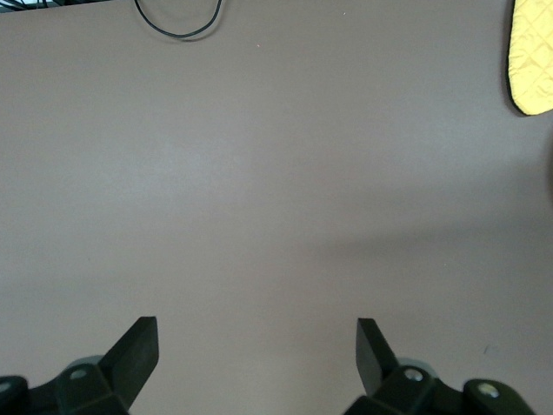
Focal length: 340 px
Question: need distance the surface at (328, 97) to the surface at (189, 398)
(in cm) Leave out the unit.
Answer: 61.4

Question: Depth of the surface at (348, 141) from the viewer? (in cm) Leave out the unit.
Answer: 58.8

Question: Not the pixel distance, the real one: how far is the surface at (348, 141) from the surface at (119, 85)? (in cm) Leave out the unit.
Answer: 41.3

